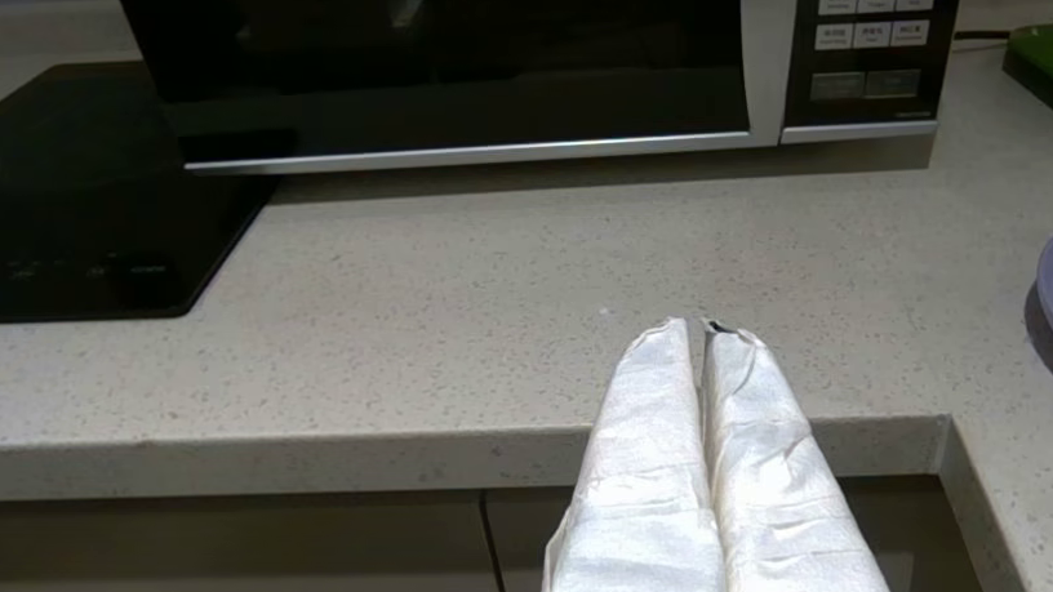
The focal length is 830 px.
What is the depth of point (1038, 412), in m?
0.375
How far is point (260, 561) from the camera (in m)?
0.468
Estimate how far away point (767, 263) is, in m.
0.479
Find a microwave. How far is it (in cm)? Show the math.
Pixel: (356, 48)
Opposite edges: (141, 51), (947, 51)
Size in pixels = 947 - 141 = 806 px
Physical size ≈ 47.8 cm
Depth = focal length · physical size / size in pixels = 830 · 47.8 / 806 = 49.2 cm
